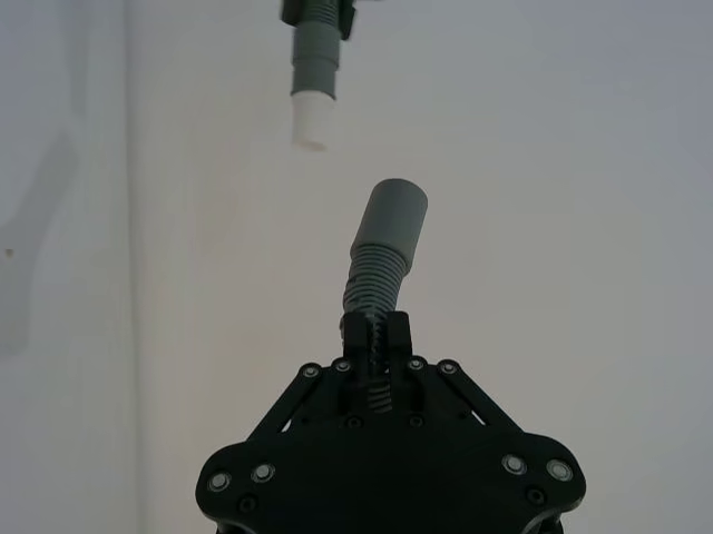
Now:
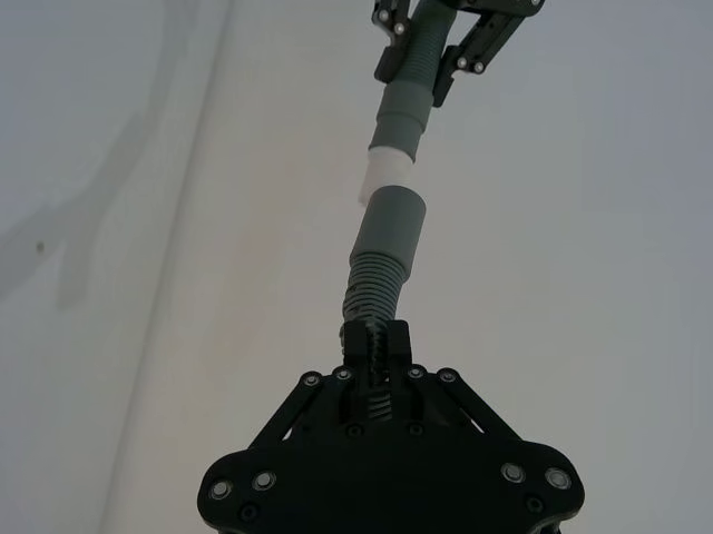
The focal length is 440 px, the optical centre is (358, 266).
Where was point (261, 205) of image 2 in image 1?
[205, 175]
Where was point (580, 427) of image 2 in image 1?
[549, 305]
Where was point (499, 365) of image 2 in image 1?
[466, 269]
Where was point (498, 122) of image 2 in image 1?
[416, 34]
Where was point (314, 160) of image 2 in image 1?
[245, 118]
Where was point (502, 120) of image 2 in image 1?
[419, 31]
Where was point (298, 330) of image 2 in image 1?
[273, 284]
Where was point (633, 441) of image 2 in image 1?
[596, 305]
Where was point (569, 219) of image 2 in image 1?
[503, 116]
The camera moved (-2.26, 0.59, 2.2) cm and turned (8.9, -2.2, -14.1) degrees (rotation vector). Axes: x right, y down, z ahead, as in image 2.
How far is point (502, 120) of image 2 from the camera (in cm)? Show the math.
In image 1: (419, 31)
Lens distortion: small
Corrected for the turn = (419, 31) rotated by (-8.9, 2.2, 14.1) degrees = (476, 133)
Disparity in x = 476 − 502 = -26 px
Pixels from centre = 476 − 358 = 118 px
Depth = (focal length × move right − pixels from centre × move ahead) ÷ disparity = (440 × (-2.26) − 118 × 2.2) ÷ (-26) = (-994.4 − 259.6) ÷ (-26) = -1254 ÷ (-26) = 48.2 cm
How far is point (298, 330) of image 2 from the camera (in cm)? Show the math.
In image 1: (273, 284)
Lens distortion: small
Corrected for the turn = (273, 284) rotated by (-8.9, 2.2, 14.1) degrees = (279, 333)
Disparity in x = 279 − 298 = -19 px
Pixels from centre = 279 − 358 = -79 px
Depth = (focal length × move right − pixels from centre × move ahead) ÷ disparity = (440 × (-2.26) − (-79) × 2.2) ÷ (-19) = (-994.4 − (-173.8)) ÷ (-19) = -820.6 ÷ (-19) = 43.2 cm
